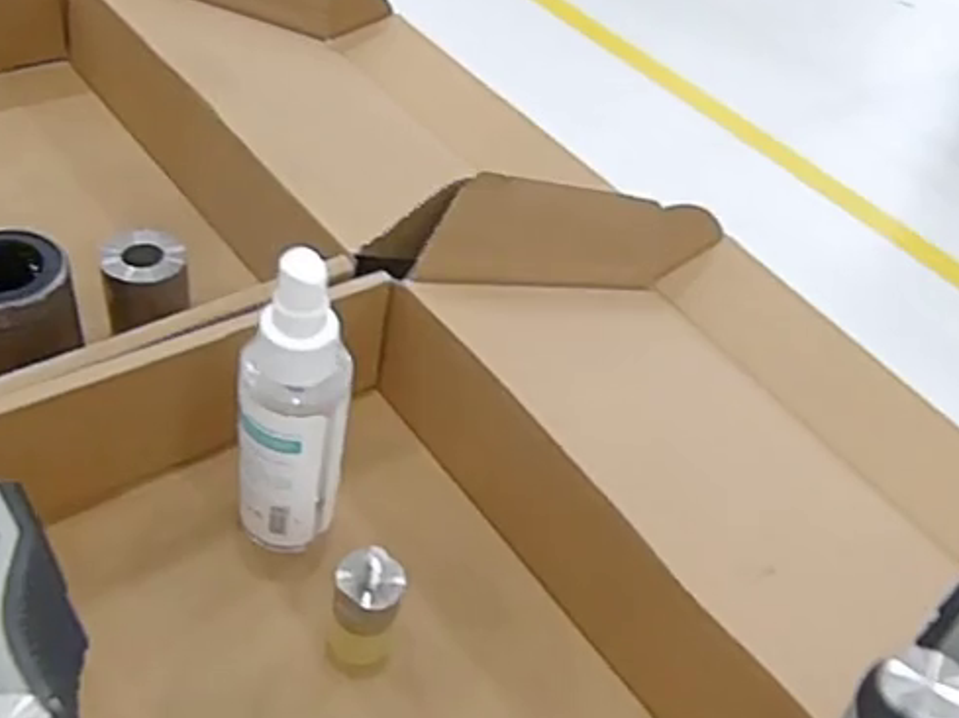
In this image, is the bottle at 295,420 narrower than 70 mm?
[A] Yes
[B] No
[A]
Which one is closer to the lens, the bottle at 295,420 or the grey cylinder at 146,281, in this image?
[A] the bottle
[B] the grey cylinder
[A]
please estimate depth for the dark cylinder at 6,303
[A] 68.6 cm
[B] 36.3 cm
[B]
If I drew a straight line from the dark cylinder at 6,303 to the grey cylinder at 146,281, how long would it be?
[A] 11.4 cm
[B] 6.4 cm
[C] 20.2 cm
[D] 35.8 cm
[B]
